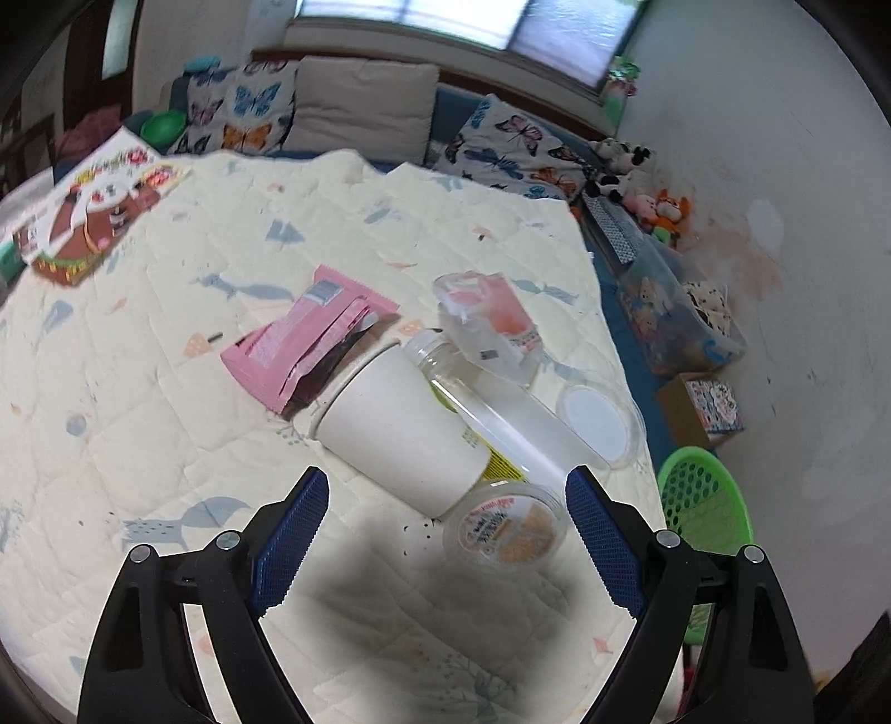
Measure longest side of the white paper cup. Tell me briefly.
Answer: It's about 80 millimetres long.
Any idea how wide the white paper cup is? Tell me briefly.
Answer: Something like 56 millimetres.
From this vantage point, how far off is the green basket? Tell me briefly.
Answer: It's roughly 400 millimetres from the lens.
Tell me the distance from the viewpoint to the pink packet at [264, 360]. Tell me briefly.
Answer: 195 millimetres.
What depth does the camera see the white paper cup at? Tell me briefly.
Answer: I'd say 166 millimetres.
